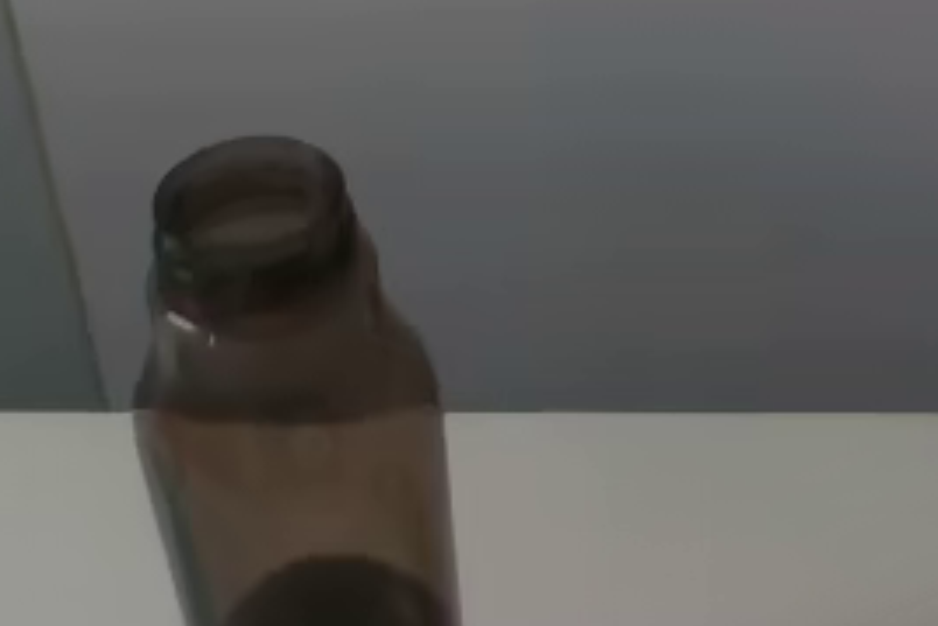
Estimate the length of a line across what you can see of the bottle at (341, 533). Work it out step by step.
Actual size ~ 6.1 cm
Edge pixels: (173, 558), (450, 518)
Size in the image = sqrt((450 - 173)**2 + (558 - 518)**2) = 280 px
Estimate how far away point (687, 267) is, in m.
0.83
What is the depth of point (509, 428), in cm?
67.2
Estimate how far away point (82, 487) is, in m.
0.66
